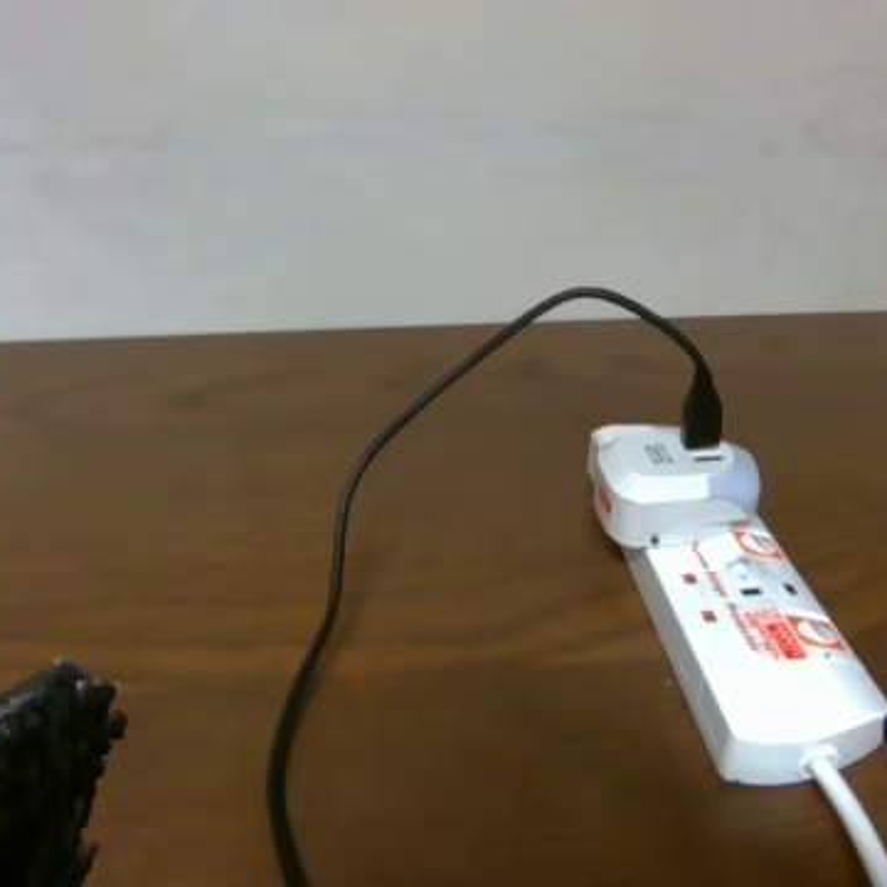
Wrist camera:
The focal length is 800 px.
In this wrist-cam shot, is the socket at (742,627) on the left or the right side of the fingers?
right
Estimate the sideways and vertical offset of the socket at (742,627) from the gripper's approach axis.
right 102 mm, down 122 mm
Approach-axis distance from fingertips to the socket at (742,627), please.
178 mm
